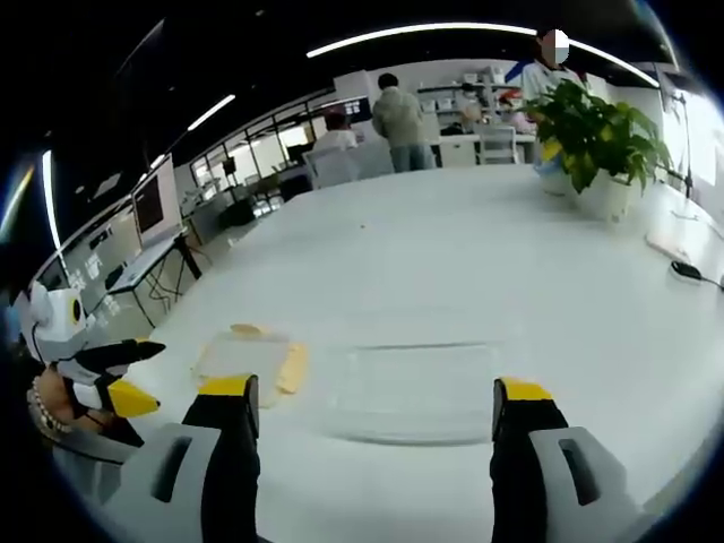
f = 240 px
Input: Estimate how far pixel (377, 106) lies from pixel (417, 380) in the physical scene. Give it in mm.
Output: 2656 mm.
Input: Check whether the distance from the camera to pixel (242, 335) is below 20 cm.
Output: No.
